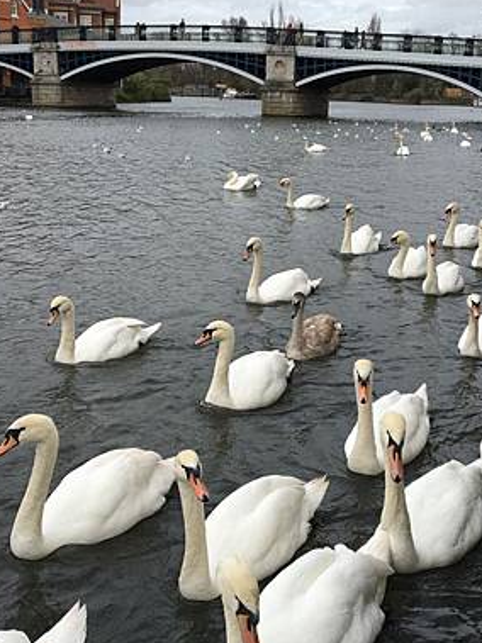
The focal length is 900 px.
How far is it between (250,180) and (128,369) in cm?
1540

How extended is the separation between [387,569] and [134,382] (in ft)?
15.5

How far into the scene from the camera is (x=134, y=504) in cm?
677

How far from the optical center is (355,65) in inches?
2445

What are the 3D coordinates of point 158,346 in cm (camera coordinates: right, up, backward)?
(-101, -31, -1099)

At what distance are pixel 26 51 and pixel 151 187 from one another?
5347 cm

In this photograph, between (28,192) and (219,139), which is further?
(219,139)

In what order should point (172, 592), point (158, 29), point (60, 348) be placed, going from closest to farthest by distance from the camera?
point (172, 592) → point (60, 348) → point (158, 29)

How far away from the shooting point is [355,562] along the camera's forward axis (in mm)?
5366

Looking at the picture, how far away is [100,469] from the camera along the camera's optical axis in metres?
6.84

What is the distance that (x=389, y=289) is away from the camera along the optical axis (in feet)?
45.7

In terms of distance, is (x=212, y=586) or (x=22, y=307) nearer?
(x=212, y=586)

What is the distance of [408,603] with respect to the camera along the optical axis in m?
5.81

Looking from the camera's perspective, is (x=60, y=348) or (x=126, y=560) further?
(x=60, y=348)

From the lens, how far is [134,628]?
18.5 ft

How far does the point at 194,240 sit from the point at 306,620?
43.0 feet

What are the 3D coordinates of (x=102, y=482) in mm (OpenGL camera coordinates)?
(-1037, -1210, -6697)

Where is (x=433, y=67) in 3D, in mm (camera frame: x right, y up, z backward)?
(13103, 17293, -61438)

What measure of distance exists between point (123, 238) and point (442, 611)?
12.8m

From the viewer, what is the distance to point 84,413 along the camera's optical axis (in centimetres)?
897

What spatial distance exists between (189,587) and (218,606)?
0.74 ft

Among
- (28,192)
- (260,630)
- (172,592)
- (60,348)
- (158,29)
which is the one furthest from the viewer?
(158,29)

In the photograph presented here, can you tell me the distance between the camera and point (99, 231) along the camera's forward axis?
59.8ft
